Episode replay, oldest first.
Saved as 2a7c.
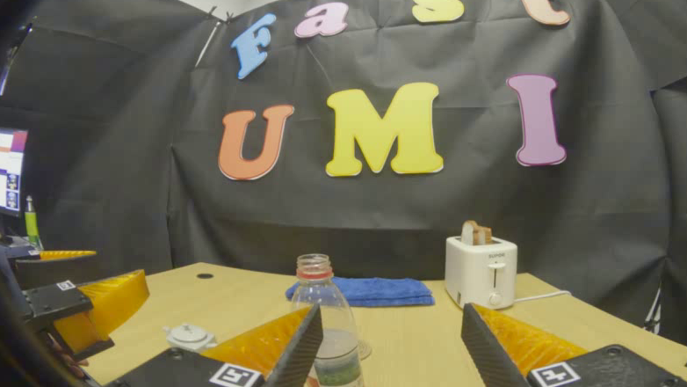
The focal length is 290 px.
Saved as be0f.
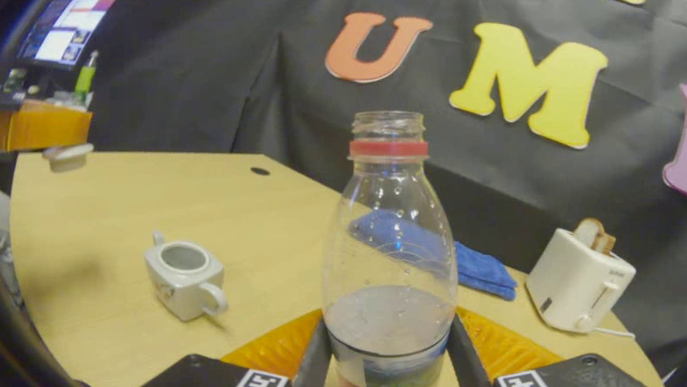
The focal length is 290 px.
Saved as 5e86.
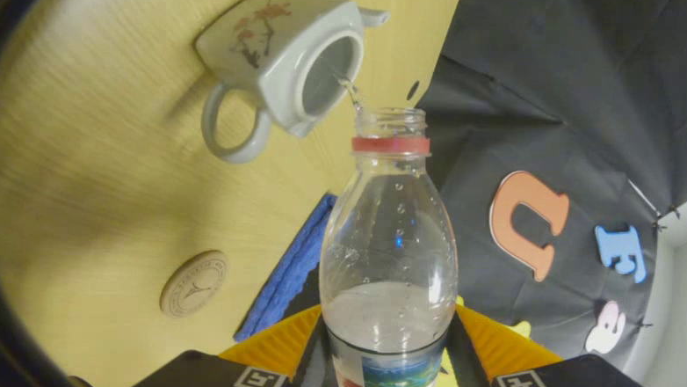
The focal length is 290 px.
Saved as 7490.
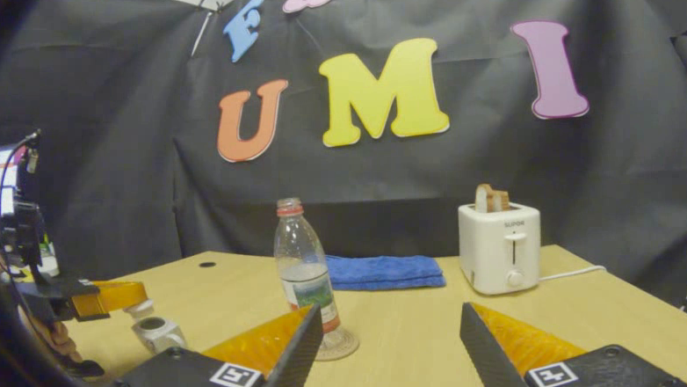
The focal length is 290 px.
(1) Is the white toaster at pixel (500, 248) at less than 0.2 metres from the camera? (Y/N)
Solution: N.
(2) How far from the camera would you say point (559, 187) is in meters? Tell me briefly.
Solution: It's roughly 0.537 metres from the lens.
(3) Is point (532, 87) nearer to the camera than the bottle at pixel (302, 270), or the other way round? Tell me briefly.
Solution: I'd say the bottle at pixel (302, 270).
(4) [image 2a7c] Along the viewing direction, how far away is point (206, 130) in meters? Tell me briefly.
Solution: Approximately 1.131 metres.
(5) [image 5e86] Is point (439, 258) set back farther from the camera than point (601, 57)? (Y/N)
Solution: N.
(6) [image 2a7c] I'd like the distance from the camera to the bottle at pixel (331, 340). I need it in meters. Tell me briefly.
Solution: Depth: 0.221 metres.
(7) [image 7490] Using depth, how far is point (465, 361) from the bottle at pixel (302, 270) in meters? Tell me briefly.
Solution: It's about 0.242 metres.
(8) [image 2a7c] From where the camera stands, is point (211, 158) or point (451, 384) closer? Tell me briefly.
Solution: Point (451, 384) is closer.
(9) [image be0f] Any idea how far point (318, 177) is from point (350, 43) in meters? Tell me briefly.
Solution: It comes to 0.528 metres.
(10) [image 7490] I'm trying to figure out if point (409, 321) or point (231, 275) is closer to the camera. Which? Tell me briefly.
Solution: Going with point (409, 321).
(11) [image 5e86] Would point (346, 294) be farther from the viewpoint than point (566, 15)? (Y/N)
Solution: N.
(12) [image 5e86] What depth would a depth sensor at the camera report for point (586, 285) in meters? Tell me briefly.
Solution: The depth is 0.644 metres.
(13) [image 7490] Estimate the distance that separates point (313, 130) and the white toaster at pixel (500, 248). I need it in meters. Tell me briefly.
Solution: Approximately 0.644 metres.
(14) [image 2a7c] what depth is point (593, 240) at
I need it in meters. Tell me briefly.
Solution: Roughly 0.565 metres.
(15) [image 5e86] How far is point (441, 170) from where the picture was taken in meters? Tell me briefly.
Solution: Around 0.743 metres.
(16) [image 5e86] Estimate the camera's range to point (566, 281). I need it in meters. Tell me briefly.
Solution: I'd estimate 0.648 metres.
